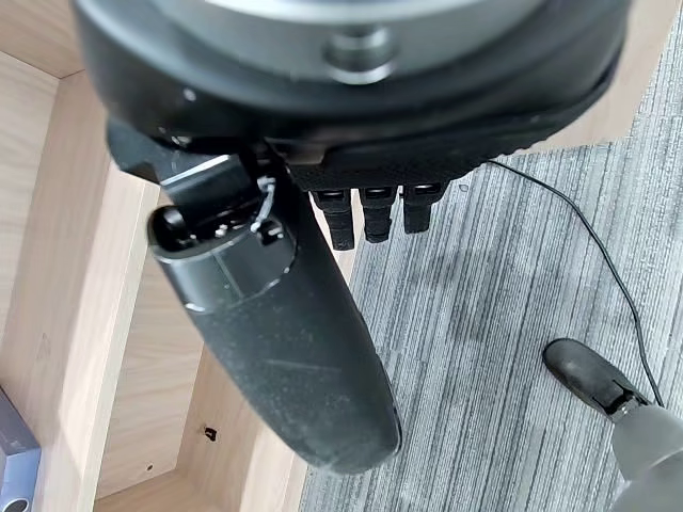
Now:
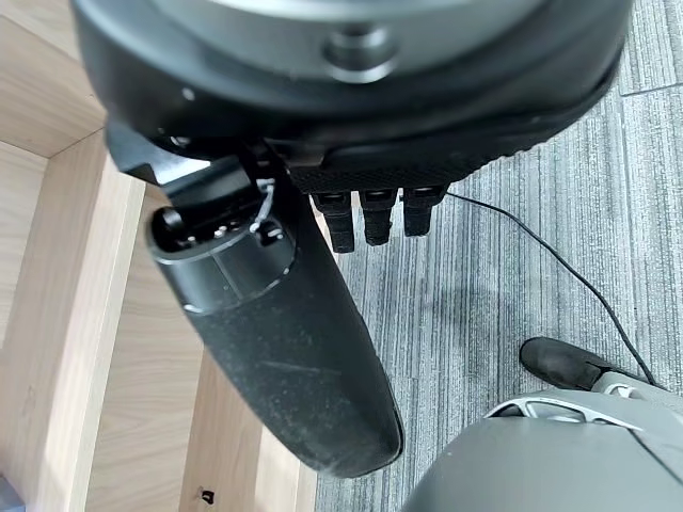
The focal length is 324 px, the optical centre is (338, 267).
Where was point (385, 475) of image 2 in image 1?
hidden
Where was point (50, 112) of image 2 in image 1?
[64, 30]
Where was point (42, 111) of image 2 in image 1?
[54, 28]
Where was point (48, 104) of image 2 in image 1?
[62, 21]
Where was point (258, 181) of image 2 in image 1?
on the gripper
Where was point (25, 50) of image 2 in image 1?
out of view
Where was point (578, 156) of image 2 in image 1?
[656, 159]
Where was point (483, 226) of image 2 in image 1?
[529, 219]
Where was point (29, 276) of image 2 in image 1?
[40, 214]
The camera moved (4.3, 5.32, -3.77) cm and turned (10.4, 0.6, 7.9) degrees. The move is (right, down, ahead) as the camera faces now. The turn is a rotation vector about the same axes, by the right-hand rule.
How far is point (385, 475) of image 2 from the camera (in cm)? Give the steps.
Match in image 1: hidden, so can't triangulate
Depth by eye ≈ 62.3 cm
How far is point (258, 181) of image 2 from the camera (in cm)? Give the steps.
Match in image 1: it moves with the camera, so can't triangulate
Depth by eye ≈ 6.1 cm
